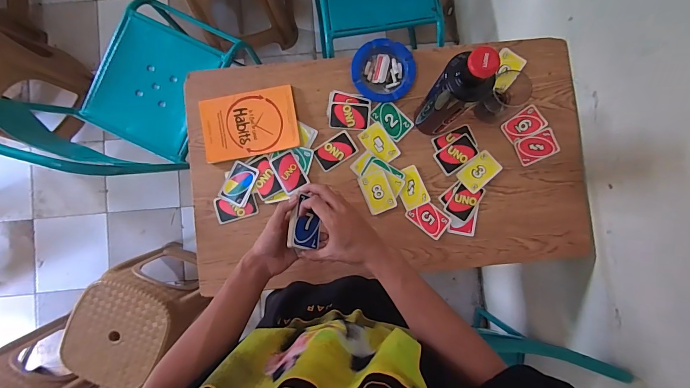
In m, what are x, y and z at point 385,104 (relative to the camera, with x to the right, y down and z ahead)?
(0.084, -0.186, 0.720)

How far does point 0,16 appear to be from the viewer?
126.3cm

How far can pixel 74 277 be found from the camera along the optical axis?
53.44 inches

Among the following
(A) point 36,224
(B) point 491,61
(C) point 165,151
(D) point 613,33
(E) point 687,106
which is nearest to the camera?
(B) point 491,61

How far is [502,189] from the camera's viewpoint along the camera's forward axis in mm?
710

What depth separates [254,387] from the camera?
330 mm

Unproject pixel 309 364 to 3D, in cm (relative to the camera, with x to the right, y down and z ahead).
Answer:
(-3.4, 16.4, 33.3)

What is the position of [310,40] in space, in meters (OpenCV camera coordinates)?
(-0.137, -0.616, 1.394)

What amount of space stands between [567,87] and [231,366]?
0.79m

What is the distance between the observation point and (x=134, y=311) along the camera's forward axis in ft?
3.03

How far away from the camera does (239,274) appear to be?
49.9 cm

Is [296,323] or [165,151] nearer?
[296,323]

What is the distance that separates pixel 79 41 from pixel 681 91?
199.3 cm

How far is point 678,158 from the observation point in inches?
19.89

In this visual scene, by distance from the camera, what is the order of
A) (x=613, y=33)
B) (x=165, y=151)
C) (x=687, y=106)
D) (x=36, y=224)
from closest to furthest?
(x=687, y=106) → (x=613, y=33) → (x=165, y=151) → (x=36, y=224)

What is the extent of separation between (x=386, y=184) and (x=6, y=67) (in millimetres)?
1208

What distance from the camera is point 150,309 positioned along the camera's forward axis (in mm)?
926

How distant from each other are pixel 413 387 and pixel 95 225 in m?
1.47

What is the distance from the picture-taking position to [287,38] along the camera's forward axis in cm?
134.9

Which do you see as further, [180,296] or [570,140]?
[180,296]

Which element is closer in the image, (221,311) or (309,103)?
(221,311)

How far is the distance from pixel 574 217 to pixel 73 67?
1.83m

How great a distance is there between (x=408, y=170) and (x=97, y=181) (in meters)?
1.28
